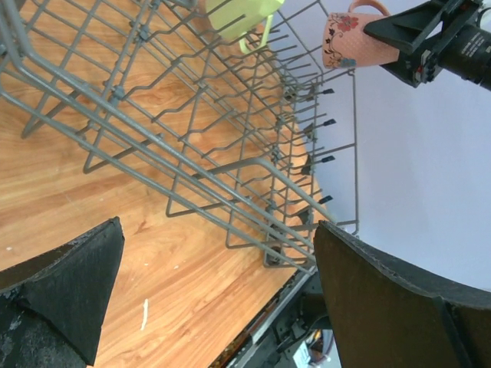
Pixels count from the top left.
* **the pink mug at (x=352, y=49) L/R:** right
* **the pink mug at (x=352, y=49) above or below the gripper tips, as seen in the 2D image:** above
